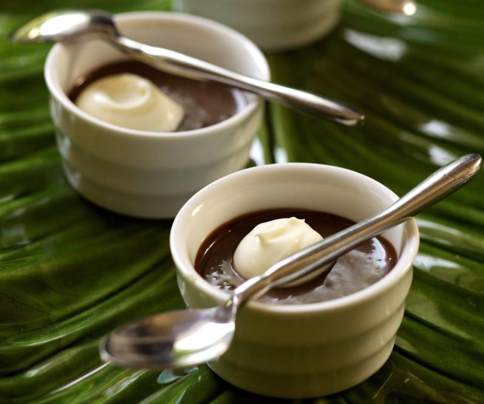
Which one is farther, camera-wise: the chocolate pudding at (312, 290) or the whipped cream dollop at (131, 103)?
the whipped cream dollop
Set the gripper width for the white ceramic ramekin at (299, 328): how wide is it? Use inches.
2.9 in
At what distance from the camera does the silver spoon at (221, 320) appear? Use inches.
12.1 in
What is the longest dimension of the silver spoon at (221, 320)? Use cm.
12.1 cm
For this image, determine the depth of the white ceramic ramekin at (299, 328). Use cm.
31.2 cm
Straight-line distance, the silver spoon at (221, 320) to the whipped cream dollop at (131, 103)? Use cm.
14.4 cm
